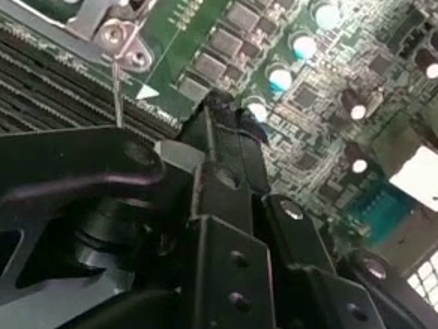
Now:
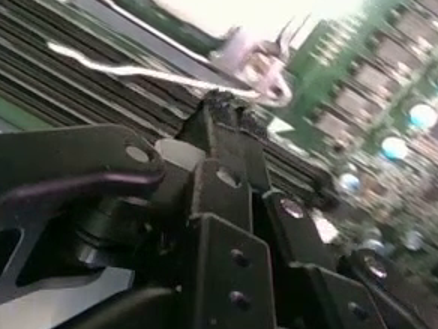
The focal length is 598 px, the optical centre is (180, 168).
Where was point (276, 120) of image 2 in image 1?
[143, 87]
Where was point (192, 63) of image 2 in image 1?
[51, 29]
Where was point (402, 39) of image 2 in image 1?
[255, 4]
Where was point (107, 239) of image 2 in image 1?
on the gripper
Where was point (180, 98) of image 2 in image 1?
[44, 64]
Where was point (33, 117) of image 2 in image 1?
out of view
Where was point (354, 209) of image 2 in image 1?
hidden
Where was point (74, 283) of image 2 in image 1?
on the gripper
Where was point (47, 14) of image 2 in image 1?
out of view
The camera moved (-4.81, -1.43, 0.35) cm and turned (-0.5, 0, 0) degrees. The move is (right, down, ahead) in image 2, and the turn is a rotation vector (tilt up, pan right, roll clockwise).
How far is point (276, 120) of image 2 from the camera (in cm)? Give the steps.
Same point in image 1: (143, 87)
Lens distortion: small
With the camera's turn undone = (143, 87) rotated by (0.5, 0, 0) degrees = (143, 82)
Shift in x = 143 - 276 = -133 px
Pixels from centre = 143 - 180 = -37 px
Depth = (focal length * move right - pixels from centre * move ahead) / shift = (598 * (-4.81) - (-37) * 0.35) / (-133) = (-2876.38 - (-12.95)) / (-133) = -2863.43 / (-133) = 21.5 cm
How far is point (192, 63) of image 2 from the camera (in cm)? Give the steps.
Same point in image 1: (51, 29)
Lens distortion: small
With the camera's turn undone = (51, 29) rotated by (0.5, 0, 0) degrees = (51, 23)
Shift in x = 51 - 192 = -141 px
Pixels from centre = 51 - 180 = -129 px
Depth = (focal length * move right - pixels from centre * move ahead) / shift = (598 * (-4.81) - (-129) * 0.35) / (-141) = (-2876.38 - (-45.15)) / (-141) = -2831.23 / (-141) = 20.1 cm
